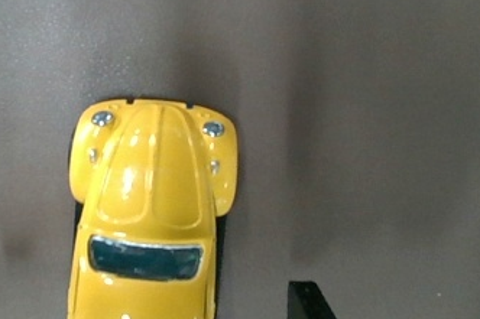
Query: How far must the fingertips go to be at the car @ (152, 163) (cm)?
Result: 4.6
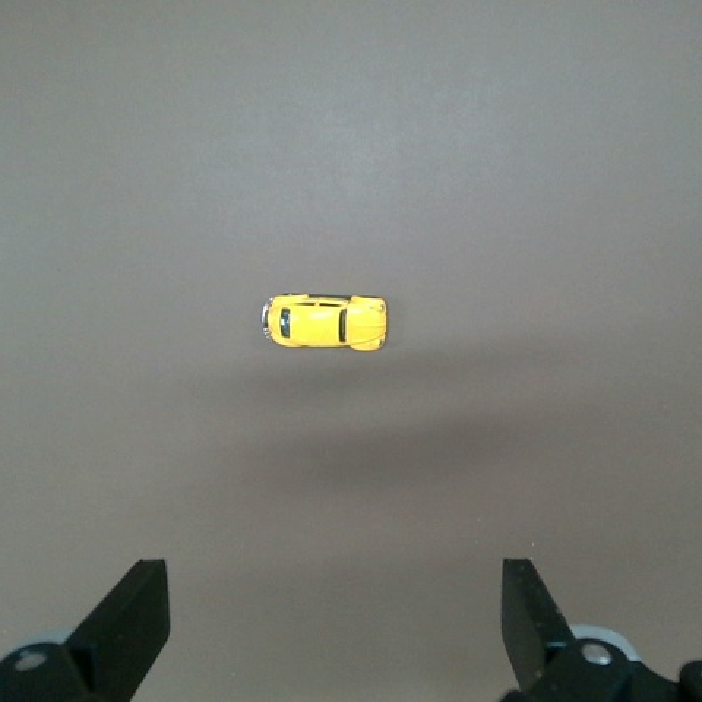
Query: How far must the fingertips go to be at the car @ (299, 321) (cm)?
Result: 33.5
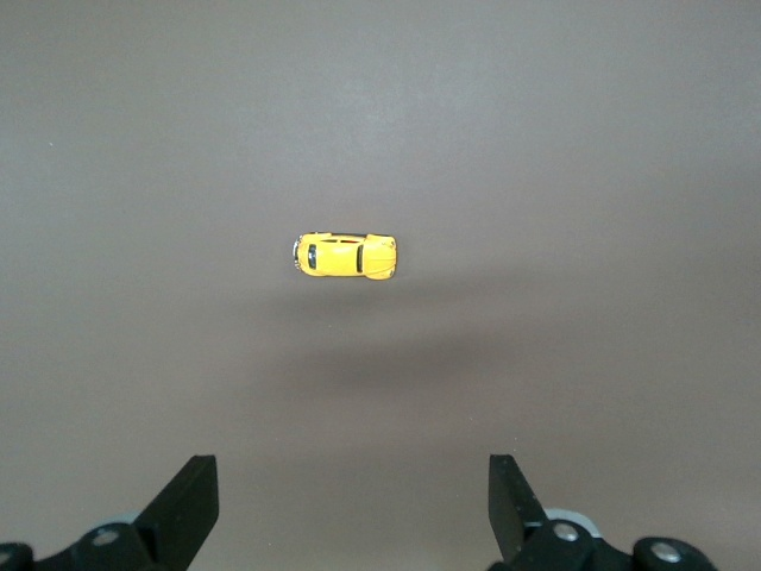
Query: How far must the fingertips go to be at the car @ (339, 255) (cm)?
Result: 32.5
